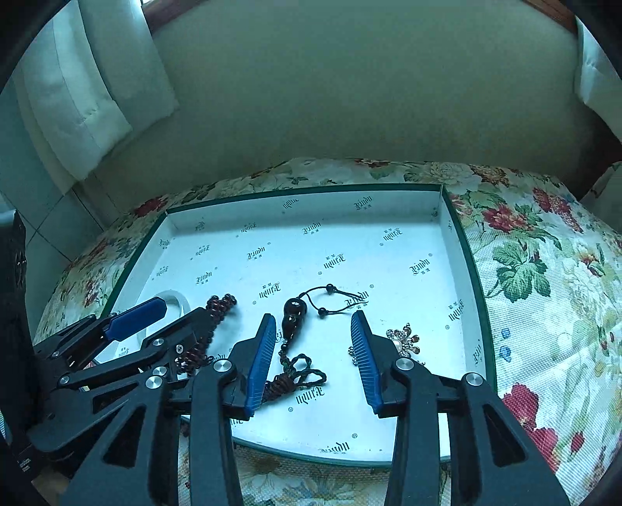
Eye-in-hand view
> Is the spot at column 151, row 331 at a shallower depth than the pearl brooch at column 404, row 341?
No.
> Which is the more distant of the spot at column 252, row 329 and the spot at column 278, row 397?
spot at column 252, row 329
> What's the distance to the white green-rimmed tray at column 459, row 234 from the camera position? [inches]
6.3
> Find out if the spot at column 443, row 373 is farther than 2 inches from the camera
Yes.
